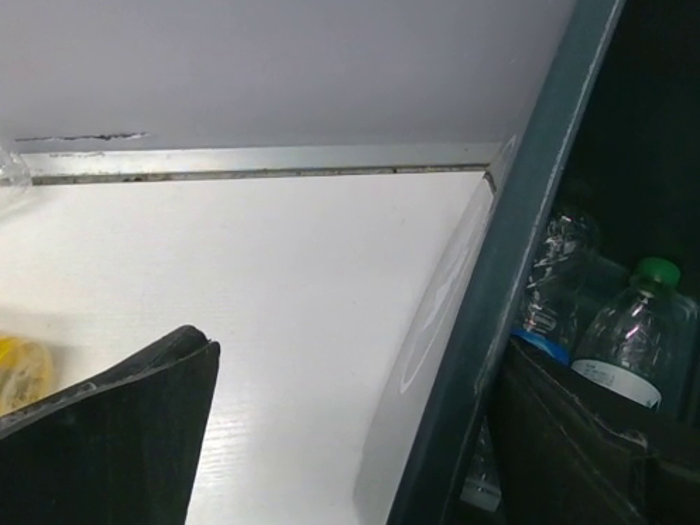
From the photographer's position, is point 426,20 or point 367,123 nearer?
point 426,20

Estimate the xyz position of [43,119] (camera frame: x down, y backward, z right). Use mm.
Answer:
(-106, -449, -227)

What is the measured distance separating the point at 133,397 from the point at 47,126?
430mm

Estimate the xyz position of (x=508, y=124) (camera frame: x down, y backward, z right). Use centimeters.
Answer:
(-11.5, -50.7, 13.3)

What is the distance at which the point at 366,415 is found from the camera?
449 millimetres

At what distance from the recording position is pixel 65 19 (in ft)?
1.164

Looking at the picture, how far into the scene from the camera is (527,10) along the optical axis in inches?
14.88

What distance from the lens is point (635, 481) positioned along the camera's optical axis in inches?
2.61

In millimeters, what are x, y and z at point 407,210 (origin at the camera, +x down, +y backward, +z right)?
(-42, -499, 47)

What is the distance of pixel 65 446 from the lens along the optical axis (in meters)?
0.076

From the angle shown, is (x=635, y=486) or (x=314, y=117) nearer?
(x=635, y=486)

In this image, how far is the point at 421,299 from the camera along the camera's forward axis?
0.479 m

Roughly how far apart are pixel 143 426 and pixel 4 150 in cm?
42.1

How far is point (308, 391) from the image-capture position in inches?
17.68

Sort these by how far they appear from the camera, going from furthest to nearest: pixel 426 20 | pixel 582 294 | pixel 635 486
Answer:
1. pixel 582 294
2. pixel 426 20
3. pixel 635 486

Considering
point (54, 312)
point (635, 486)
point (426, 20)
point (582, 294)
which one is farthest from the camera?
point (582, 294)

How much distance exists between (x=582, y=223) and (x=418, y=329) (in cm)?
14.9

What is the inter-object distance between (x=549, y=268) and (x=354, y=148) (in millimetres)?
186

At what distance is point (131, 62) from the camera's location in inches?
15.64

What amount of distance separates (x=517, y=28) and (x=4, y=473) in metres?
0.402

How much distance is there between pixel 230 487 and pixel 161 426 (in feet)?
1.121

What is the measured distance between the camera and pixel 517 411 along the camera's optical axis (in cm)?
11.2

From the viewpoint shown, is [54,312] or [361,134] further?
[361,134]
